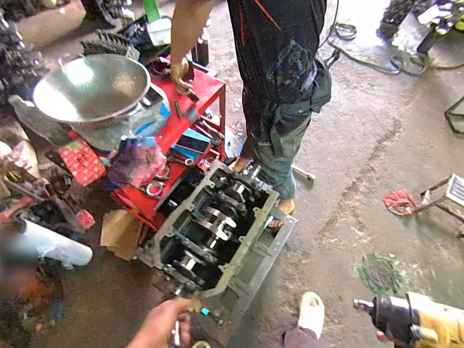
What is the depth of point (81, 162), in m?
0.743
